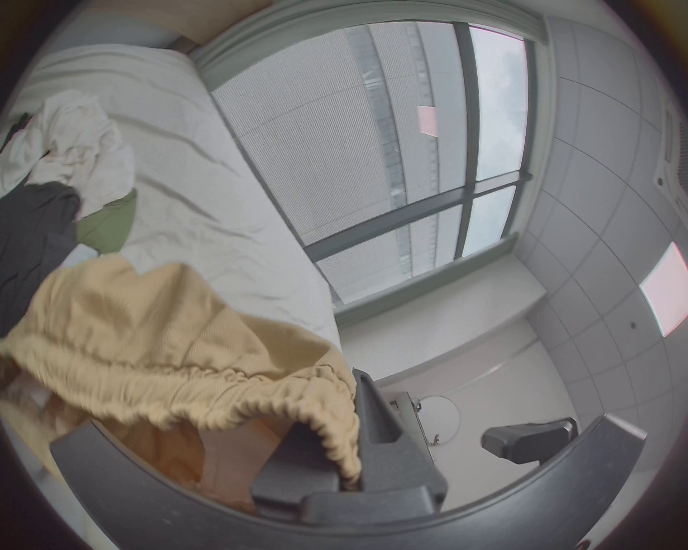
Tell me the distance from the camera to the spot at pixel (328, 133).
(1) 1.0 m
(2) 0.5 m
1
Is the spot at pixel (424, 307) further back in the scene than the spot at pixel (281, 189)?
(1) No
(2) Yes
2
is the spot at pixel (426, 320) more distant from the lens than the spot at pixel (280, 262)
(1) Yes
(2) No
1
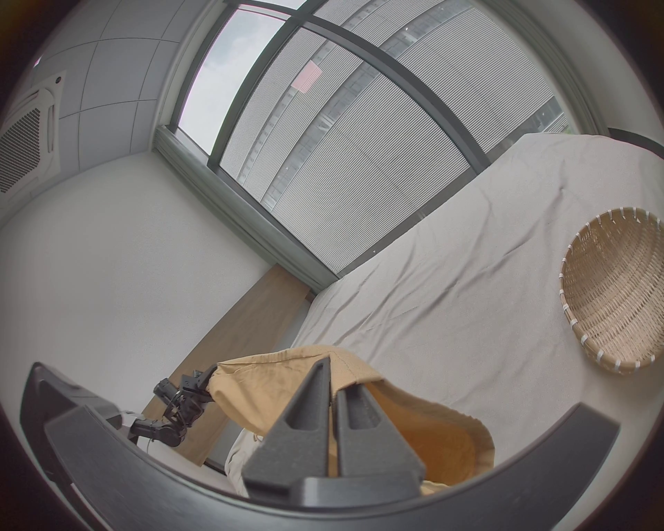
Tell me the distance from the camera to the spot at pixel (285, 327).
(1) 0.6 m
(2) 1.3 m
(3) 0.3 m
2
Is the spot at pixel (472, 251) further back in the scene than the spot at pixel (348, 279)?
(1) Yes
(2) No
2
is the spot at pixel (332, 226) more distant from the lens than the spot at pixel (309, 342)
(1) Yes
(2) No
1
